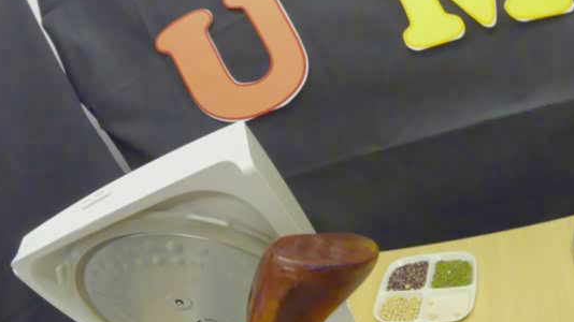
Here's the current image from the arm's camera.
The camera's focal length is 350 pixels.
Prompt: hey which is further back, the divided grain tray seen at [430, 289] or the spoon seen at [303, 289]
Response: My answer is the divided grain tray.

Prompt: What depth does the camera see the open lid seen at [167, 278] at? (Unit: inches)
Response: About 7.5 inches.

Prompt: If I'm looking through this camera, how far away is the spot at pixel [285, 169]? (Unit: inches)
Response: 27.5 inches or so.

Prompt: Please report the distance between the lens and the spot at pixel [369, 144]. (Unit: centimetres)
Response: Maybe 62.8 centimetres.

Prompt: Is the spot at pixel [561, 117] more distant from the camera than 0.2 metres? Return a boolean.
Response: true

